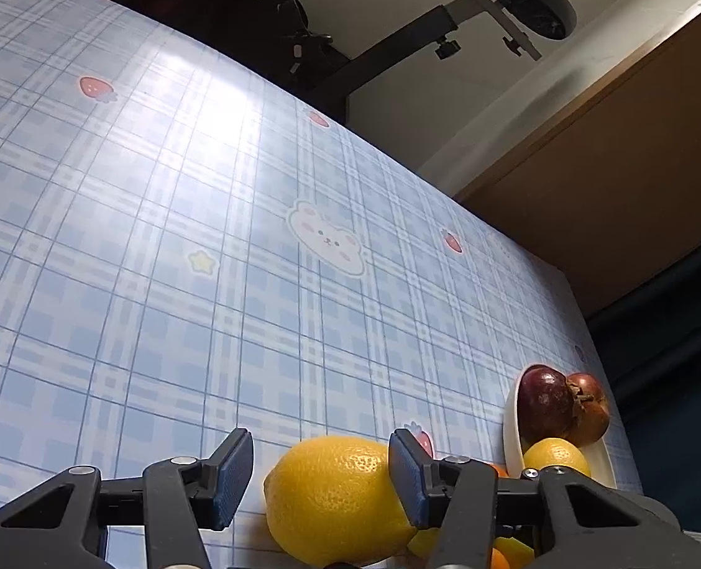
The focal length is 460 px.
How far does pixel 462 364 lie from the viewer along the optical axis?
334 millimetres

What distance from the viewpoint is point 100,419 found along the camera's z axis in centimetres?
14.7

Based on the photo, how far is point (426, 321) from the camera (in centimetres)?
33.3

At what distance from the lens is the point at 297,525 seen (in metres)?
0.127

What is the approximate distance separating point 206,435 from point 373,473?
77mm

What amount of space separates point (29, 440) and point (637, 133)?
73.5cm

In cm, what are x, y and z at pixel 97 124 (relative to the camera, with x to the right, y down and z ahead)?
(-14.6, -9.7, 22.8)

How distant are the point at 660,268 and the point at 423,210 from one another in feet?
1.589

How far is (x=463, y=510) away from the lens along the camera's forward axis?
2.92 inches

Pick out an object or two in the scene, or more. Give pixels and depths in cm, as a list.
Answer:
- wooden cabinet (670, 146): 53.8 cm

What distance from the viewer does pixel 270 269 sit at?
0.845 ft

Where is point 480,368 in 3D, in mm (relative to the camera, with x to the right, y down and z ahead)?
(104, 65, 351)

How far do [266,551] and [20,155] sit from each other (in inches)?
8.60

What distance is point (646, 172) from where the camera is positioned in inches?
22.53

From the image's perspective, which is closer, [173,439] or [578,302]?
[173,439]

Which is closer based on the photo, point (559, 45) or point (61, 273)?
point (61, 273)

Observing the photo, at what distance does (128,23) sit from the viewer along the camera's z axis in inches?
12.28

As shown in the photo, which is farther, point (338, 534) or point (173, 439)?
point (173, 439)
